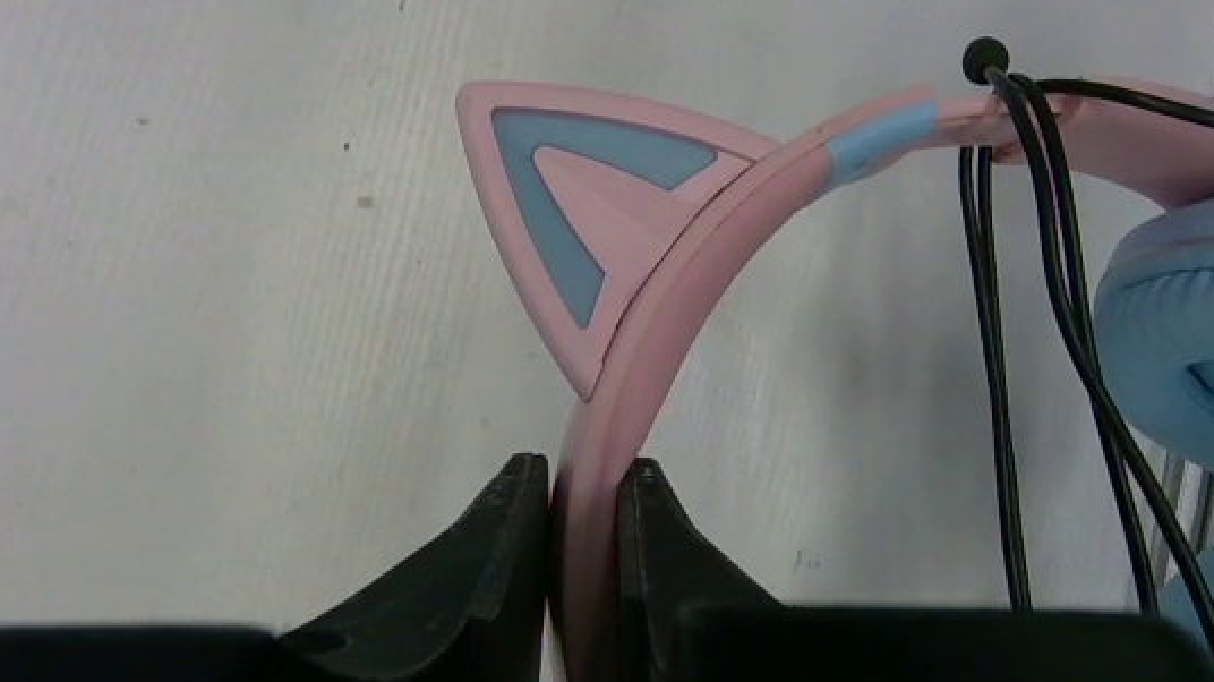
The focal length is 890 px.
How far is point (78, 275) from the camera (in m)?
0.240
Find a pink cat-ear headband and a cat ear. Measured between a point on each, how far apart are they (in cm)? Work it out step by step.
Pink cat-ear headband: pixel (628, 205), depth ≈ 13.8 cm
Cat ear: pixel (594, 177), depth ≈ 13.9 cm
Offset across the image ≈ 0.7 cm
Depth offset = 13.9 - 13.8 = 0.1 cm
Total distance = sqrt(offset across the image^2 + depth offset^2) = sqrt(0.7^2 + 0.1^2) = 0.7 cm
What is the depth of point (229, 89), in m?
0.250
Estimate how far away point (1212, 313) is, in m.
0.162
